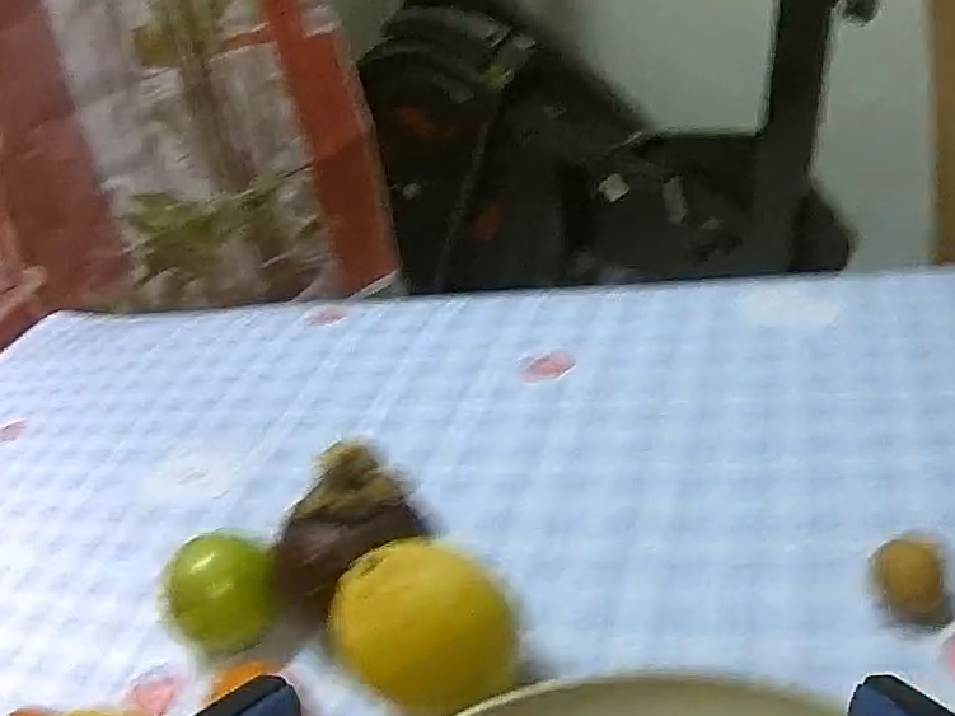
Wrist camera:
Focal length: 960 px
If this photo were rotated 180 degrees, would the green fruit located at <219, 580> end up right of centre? yes
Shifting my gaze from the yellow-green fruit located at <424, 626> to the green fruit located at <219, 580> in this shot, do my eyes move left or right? left
